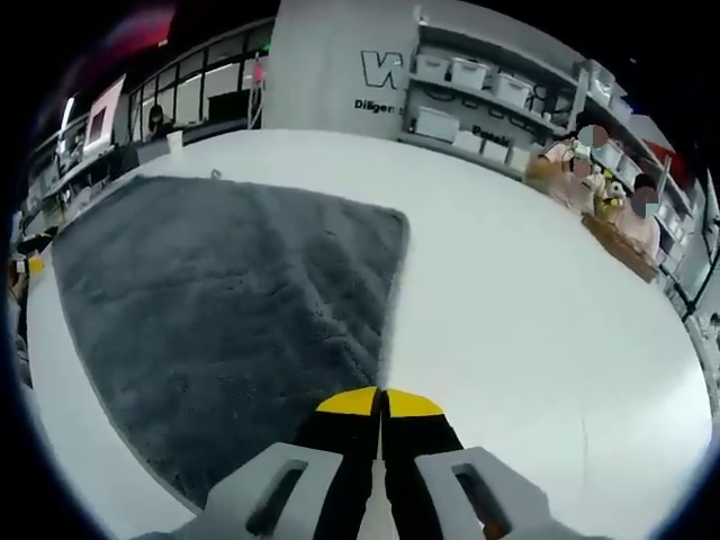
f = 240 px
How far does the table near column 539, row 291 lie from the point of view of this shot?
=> About 223 mm.
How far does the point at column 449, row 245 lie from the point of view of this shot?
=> About 258 mm.
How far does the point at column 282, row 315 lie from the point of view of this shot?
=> About 151 mm.
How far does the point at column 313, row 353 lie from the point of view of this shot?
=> About 133 mm.
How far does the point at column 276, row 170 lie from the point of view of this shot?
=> About 386 mm.
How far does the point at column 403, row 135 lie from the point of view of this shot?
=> About 1825 mm.
